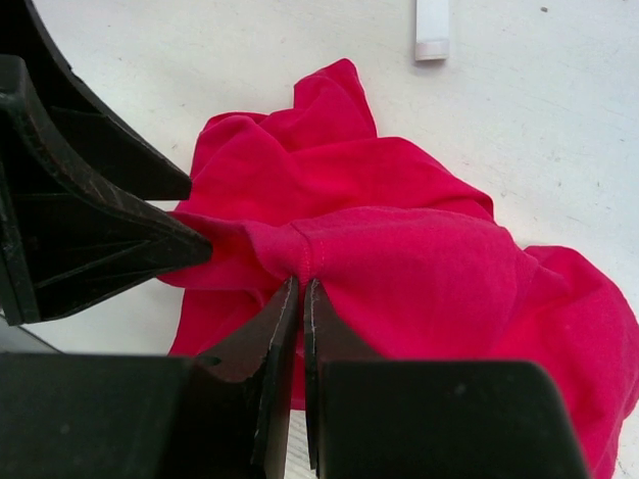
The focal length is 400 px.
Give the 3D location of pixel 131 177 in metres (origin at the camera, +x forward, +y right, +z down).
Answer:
(0.207, -0.098, -0.032)

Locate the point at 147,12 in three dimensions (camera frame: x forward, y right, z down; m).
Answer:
(0.428, -0.185, -0.243)

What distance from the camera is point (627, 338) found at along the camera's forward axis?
9.81 inches

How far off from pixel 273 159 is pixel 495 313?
0.19 m

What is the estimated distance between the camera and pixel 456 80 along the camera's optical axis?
0.37 metres

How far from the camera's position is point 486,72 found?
0.37m

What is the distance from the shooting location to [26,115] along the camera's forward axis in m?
0.10

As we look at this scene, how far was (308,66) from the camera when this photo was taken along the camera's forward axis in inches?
15.29

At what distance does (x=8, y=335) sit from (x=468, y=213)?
0.40m

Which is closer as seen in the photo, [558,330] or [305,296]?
[305,296]

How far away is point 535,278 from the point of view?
25.8 centimetres

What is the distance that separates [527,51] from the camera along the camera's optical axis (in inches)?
14.57

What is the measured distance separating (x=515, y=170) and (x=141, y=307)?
1.109 ft

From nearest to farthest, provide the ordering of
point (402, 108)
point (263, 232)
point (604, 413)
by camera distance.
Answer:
point (263, 232) → point (604, 413) → point (402, 108)

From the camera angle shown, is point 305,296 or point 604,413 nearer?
point 305,296

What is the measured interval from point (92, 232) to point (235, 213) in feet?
0.53

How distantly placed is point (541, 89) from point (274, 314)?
36.3 centimetres

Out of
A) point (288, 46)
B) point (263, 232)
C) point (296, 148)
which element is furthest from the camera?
point (288, 46)

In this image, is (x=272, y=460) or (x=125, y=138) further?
(x=125, y=138)

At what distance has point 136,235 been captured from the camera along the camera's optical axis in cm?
16.5

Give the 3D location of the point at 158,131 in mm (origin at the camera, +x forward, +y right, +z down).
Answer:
(384, -155, -104)

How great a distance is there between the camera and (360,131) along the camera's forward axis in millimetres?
333

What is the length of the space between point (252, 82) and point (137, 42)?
140 mm
